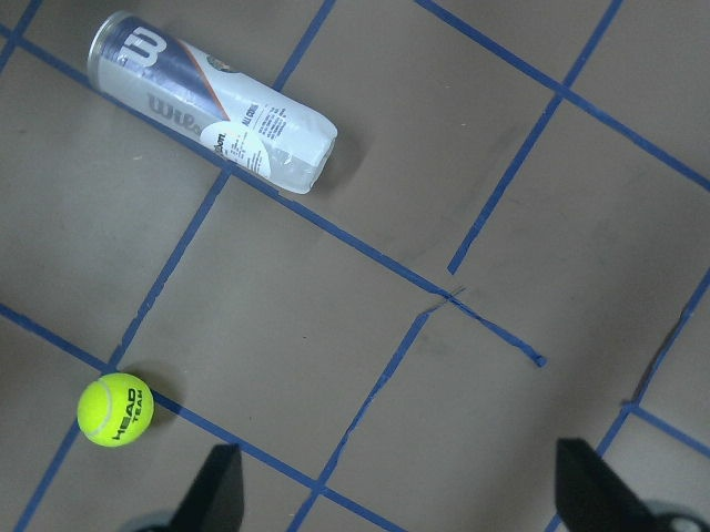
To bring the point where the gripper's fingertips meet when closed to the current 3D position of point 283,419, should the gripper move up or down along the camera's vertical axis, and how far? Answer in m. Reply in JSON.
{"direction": "down", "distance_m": 0.099}

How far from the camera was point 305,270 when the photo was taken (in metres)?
0.522

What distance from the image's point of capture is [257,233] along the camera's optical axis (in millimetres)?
518

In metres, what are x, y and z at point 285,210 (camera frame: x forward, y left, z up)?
(0.517, 0.071, 0.058)

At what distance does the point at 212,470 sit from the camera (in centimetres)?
12.8

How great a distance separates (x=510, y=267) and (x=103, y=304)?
41.4 cm

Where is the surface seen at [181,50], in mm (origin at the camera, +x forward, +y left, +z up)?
(439, 149, 186)

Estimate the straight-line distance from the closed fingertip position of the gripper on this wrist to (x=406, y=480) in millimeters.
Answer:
417

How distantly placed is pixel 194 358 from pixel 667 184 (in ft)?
1.695

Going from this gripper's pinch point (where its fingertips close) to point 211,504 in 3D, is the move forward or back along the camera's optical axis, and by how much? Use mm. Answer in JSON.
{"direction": "back", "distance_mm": 44}

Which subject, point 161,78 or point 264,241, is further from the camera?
point 264,241

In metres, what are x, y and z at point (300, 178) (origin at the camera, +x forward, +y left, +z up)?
(0.457, 0.050, 0.079)

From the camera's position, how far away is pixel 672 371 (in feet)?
1.783

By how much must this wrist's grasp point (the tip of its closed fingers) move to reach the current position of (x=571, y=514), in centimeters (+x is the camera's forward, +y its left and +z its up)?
(-2.6, -4.4, -0.7)

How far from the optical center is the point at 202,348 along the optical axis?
523 mm

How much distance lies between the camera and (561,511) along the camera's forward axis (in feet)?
0.465

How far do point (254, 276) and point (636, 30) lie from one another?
0.458m

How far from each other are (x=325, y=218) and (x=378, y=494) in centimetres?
29.4

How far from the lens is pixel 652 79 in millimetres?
521

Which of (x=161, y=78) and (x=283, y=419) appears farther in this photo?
(x=283, y=419)

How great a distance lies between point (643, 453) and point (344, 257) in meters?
0.383

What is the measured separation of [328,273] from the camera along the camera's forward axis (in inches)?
20.59

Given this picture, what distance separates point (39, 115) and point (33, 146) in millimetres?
31

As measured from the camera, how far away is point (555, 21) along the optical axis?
0.514m
